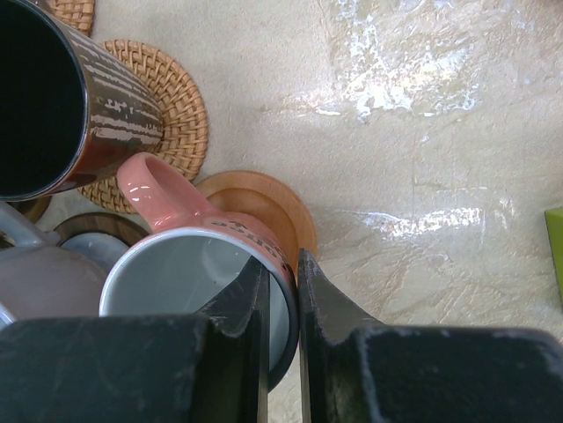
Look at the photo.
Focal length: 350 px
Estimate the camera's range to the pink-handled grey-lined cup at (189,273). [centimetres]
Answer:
about 16.0 centimetres
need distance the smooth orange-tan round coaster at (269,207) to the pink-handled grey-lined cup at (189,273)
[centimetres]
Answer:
about 6.1 centimetres
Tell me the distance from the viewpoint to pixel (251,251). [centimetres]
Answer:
about 11.7 centimetres
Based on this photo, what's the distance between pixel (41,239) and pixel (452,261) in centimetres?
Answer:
about 22.2 centimetres
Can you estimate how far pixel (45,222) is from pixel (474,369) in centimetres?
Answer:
about 26.1 centimetres
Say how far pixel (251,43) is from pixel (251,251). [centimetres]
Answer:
about 12.8 centimetres
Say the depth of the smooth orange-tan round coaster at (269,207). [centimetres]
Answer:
about 19.8 centimetres
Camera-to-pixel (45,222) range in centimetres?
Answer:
about 22.4 centimetres
